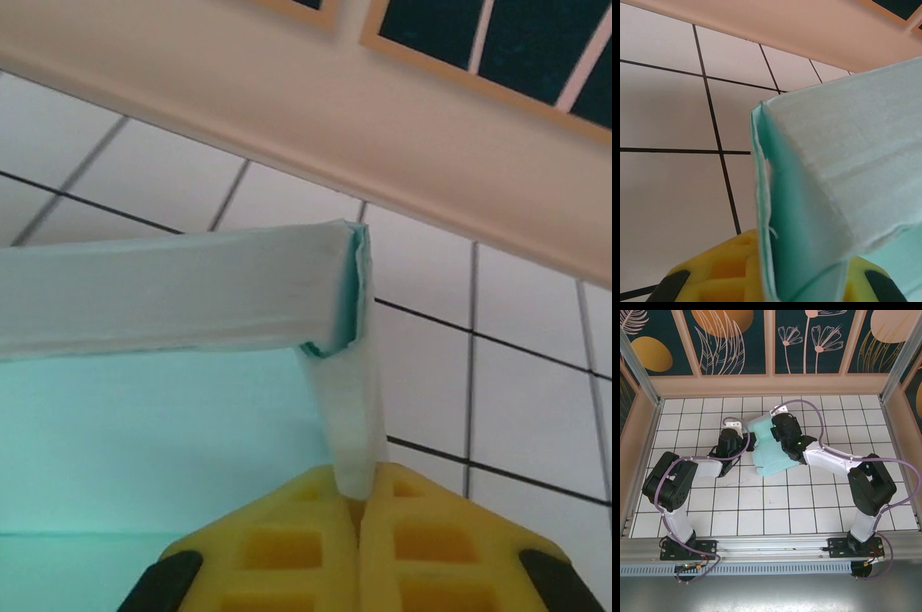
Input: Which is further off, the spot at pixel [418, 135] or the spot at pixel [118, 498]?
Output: The spot at pixel [418, 135].
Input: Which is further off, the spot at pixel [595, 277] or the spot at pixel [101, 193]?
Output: The spot at pixel [595, 277].
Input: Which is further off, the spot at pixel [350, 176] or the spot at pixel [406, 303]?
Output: The spot at pixel [350, 176].
